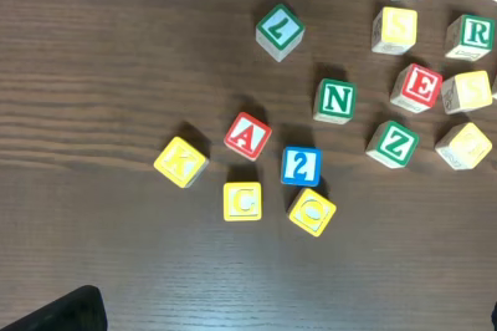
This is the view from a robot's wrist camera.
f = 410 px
### Is the yellow-faced cube at 182,162's width under 60 millimeters? Return a boolean.
True

### How far from the camera would you say the green-edged cube at 281,29 is? A rough figure will do.
332 millimeters.

